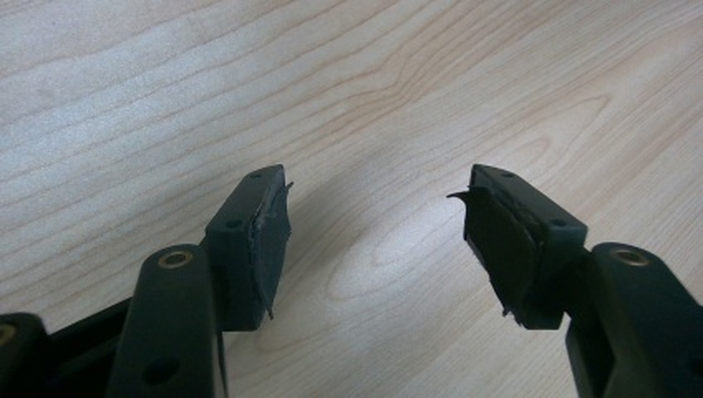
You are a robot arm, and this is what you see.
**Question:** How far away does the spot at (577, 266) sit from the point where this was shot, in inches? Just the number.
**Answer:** 2.9

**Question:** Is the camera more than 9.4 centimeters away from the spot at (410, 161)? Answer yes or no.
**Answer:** yes

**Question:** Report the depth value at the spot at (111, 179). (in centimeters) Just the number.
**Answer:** 11.4

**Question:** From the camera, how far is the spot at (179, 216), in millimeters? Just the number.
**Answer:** 120

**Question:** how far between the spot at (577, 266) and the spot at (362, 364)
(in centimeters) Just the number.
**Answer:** 8.8

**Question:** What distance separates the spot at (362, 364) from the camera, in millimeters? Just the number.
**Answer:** 134

